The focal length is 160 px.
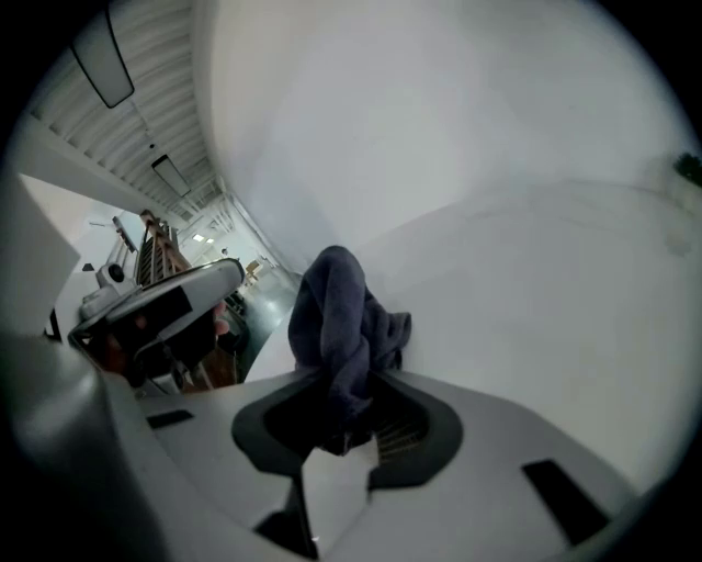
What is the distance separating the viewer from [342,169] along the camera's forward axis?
0.52 metres

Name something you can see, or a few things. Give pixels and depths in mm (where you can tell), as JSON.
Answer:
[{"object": "cloth", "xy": [339, 328], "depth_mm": 103}, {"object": "table", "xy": [548, 296]}]

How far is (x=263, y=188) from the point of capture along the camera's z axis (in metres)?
1.15

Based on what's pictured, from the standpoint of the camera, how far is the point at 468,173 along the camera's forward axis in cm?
27.8

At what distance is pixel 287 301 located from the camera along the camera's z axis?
7.472 feet

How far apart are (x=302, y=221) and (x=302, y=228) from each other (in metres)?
0.11

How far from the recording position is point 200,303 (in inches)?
3.50

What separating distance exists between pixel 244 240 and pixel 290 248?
9.346 feet

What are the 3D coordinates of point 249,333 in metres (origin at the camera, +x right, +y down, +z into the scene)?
(-1.408, 0.692, 2.014)

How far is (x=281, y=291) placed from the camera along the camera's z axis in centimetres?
263.3

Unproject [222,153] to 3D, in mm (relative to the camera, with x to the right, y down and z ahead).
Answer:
(-1486, -1479, 1312)

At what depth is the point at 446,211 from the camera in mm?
278

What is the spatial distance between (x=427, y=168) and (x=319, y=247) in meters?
0.96

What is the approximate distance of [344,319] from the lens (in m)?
0.10

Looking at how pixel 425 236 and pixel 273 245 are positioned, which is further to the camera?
pixel 273 245

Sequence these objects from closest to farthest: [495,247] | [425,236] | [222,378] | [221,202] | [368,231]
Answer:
1. [495,247]
2. [425,236]
3. [368,231]
4. [222,378]
5. [221,202]

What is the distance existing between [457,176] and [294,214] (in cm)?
106.2

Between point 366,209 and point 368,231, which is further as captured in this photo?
point 368,231
